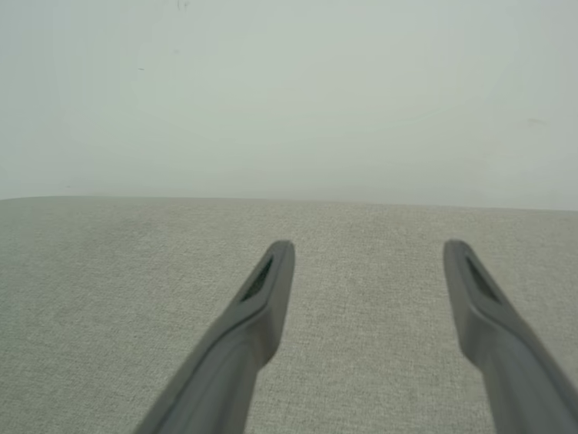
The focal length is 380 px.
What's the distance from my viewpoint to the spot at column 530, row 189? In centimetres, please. Approx. 57.4 cm.
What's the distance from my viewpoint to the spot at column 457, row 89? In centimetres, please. Approx. 54.9 cm.
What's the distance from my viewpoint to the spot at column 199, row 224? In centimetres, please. Approx. 49.2 cm.
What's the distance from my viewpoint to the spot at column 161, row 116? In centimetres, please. Approx. 75.0 cm.
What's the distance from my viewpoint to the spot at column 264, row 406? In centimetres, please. Approx. 24.8 cm.
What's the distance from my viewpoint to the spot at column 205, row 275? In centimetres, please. Approx. 38.4 cm.
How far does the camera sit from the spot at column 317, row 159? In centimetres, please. Approx. 68.3 cm.
